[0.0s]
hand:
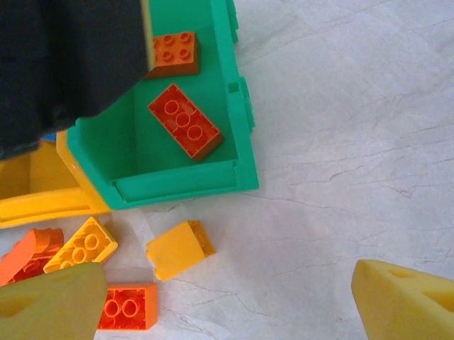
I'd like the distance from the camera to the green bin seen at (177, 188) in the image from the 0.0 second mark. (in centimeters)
20.6 cm
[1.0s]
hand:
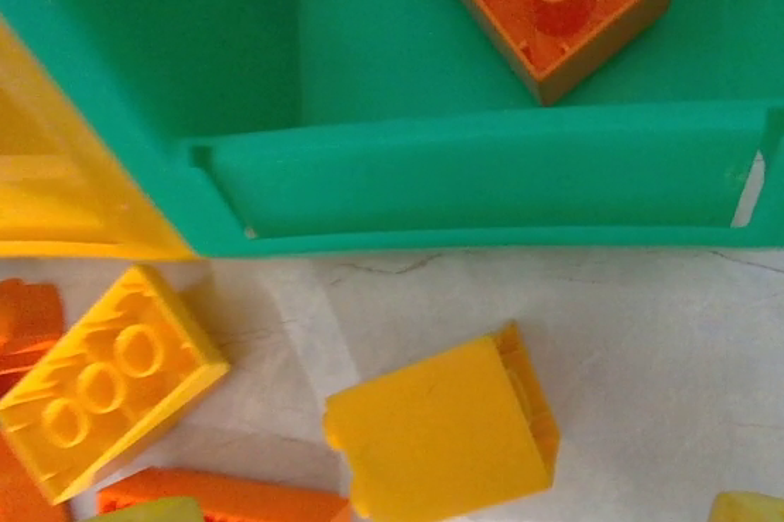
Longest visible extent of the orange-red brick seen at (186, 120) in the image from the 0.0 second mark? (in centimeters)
6.7 cm
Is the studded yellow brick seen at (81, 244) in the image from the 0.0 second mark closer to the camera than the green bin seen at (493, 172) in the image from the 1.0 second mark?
no
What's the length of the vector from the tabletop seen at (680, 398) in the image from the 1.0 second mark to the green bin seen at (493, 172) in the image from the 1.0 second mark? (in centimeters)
7.3 cm
